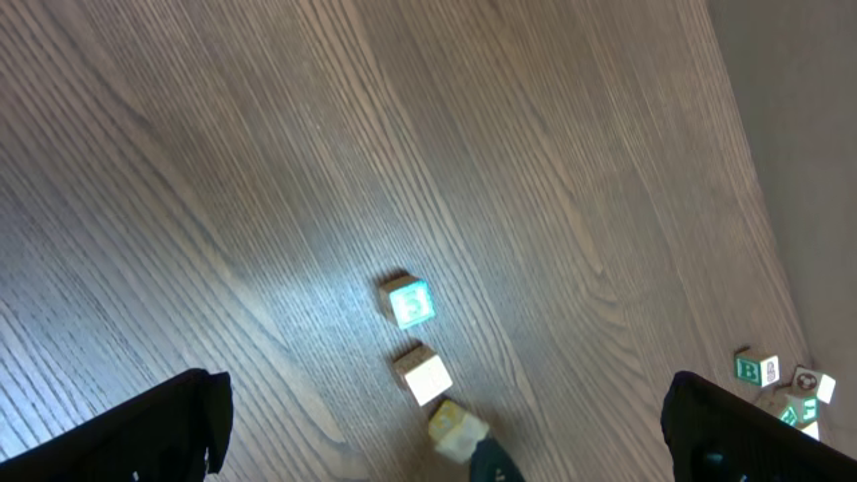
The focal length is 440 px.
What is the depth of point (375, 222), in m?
0.34
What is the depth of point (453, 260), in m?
0.36
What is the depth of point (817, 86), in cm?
42.5
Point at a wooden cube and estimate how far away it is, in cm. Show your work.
Pixel: (421, 368)
Edge pixels: (410, 353), (438, 395)
Size in pixels = sqrt((438 - 410)^2 + (395 - 353)^2) = 50 px
Actual size: about 3.8 cm
Distance from the camera = focal length * actual size / size in pixels = 440 * 3.8 / 50 = 33.4 cm
